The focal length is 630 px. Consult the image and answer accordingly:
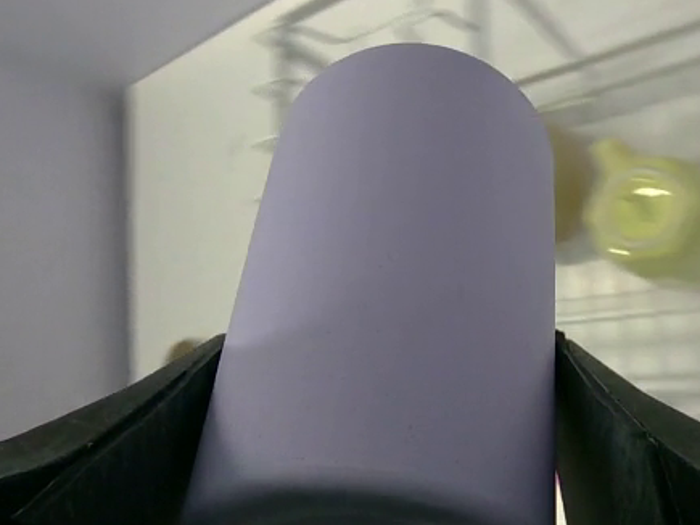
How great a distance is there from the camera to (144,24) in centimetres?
88.7

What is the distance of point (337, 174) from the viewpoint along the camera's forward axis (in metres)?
0.14

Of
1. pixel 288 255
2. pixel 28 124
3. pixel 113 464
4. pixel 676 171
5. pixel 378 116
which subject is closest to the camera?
pixel 113 464

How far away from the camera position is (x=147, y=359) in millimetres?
942

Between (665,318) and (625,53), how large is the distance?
0.23 meters

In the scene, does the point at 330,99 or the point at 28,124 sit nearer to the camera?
the point at 330,99

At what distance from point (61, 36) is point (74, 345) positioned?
431 millimetres

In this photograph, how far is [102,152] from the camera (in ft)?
3.45

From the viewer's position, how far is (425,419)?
0.312 feet

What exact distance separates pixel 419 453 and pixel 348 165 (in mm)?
67

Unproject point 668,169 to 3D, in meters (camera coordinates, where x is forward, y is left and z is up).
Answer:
(0.347, -0.183, 0.053)

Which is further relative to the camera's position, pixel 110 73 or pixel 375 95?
pixel 110 73

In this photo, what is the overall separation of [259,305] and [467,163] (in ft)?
0.18

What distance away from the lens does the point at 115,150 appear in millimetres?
1070

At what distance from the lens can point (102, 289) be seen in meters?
1.00

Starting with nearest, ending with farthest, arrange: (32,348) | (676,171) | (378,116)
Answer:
(378,116) → (676,171) → (32,348)

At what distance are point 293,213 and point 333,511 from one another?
2.43 inches

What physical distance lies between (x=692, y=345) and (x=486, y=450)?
44.3cm

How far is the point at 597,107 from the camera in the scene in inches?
20.98

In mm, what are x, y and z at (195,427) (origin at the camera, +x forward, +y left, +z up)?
(120, 28, -31)

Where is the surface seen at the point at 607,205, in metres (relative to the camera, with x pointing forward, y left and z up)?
(0.364, -0.153, 0.034)

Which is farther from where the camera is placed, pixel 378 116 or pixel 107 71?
pixel 107 71

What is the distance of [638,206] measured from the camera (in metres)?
0.35
